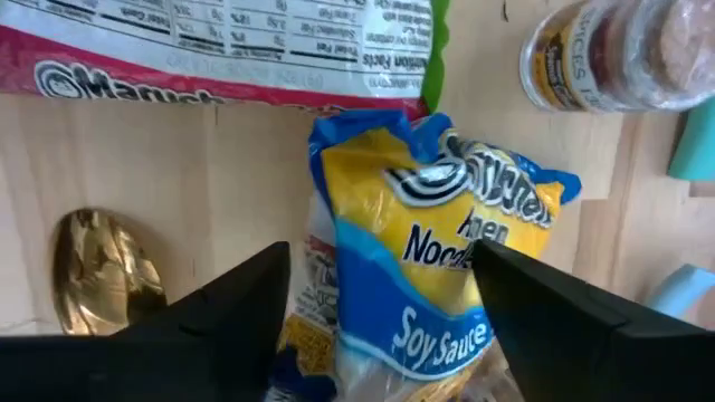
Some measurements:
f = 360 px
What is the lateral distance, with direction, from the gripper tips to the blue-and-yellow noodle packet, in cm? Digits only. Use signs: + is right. +0.7
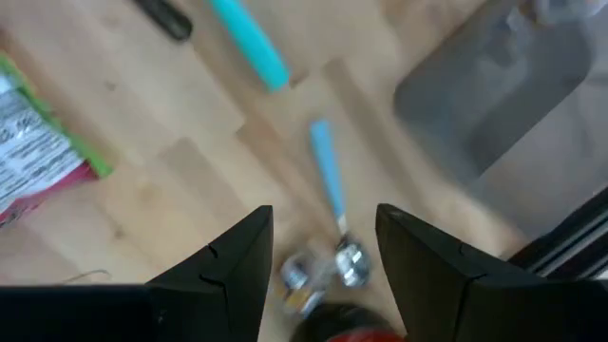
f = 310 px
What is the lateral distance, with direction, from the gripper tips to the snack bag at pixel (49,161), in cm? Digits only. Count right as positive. -16.9
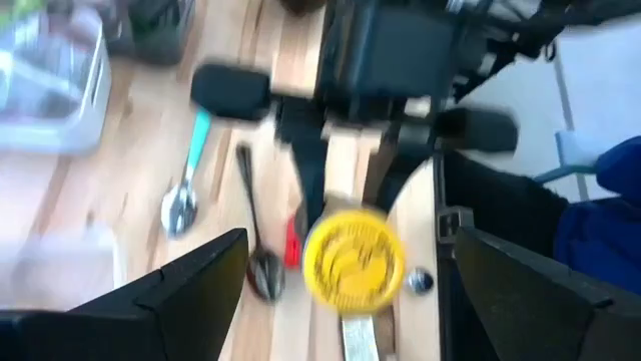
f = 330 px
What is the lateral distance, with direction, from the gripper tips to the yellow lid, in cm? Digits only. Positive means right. +0.4
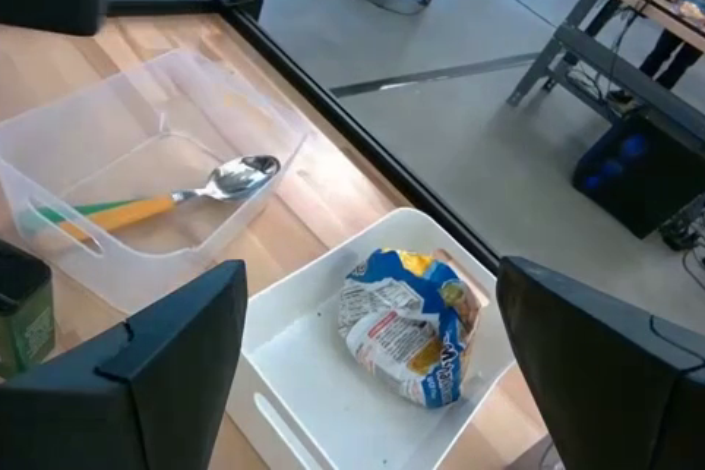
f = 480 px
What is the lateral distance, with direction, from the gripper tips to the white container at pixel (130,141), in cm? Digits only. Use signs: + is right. -19.5
